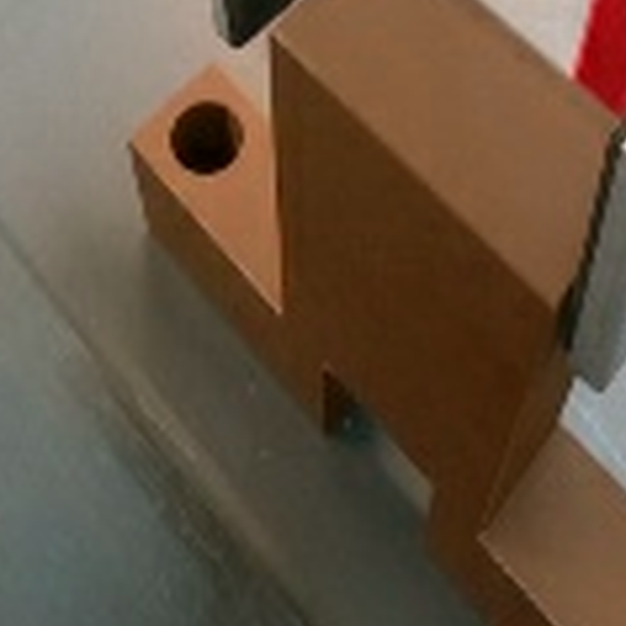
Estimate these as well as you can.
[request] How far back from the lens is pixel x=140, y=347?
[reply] 0.233 metres
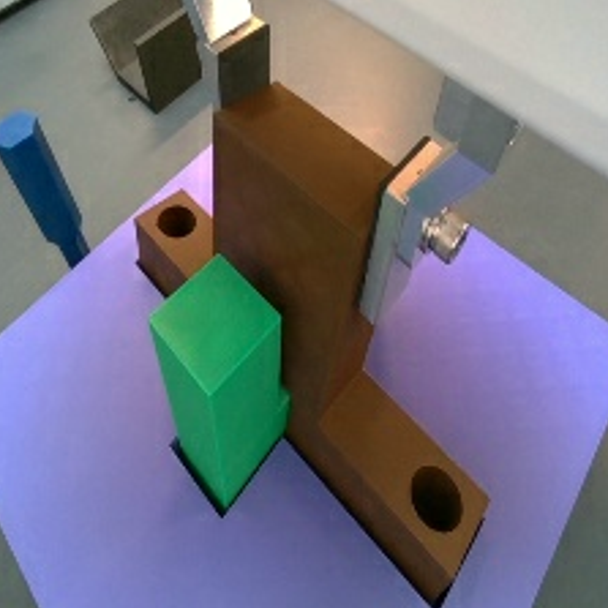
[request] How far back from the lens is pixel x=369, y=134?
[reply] 0.345 metres
